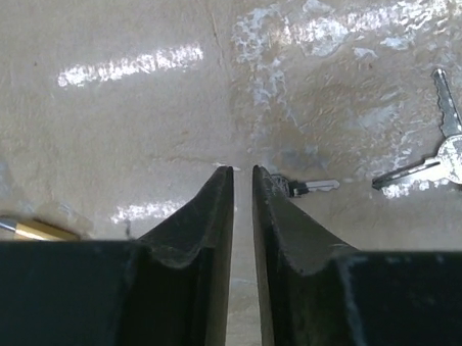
> Laying a cloth over one half of the frame, right or left, which half leaves the brass padlock at pixel (29,229) uncovered?
right
> With scissors working down from the picture's top, which of the brass padlock at pixel (29,229) or the key at pixel (447,164) do they reach first?
the key
> For a narrow frame that holds only half the photo, left or right, which half should go in so the key at pixel (447,164) is included?
right
> If I tell a helper to swap the key at pixel (447,164) with the brass padlock at pixel (29,229), in which direction would they carry the brass padlock at pixel (29,229) across the image, left or right?
right
> If this image loads line by line from the top down, which of the key at pixel (447,164) or the brass padlock at pixel (29,229) appears on screen first?
the key
